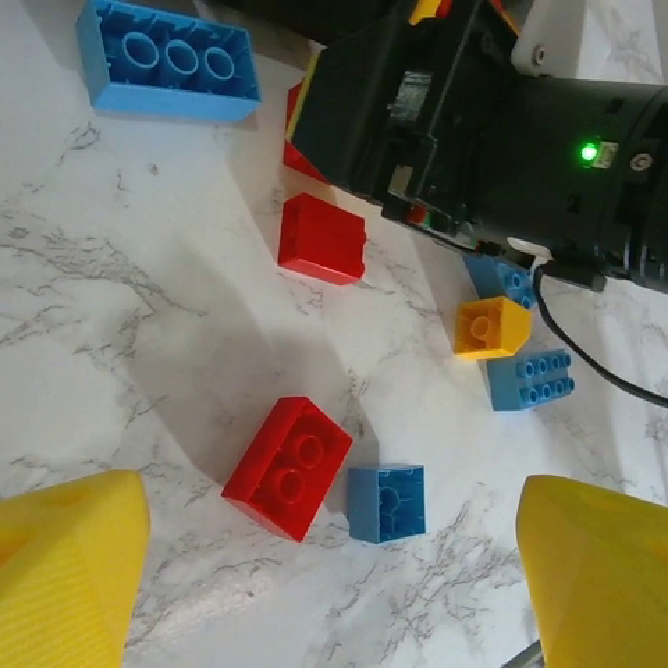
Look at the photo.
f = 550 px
1. Is the small blue brick at (x=386, y=503) farther than 6.9 cm from the gripper's fingertips by straight-line distance? Answer yes or no.
yes
2. Do the gripper's fingertips sit within 30 cm of the loose red brick at (x=288, y=466), measured in a straight line? Answer yes or no.
yes
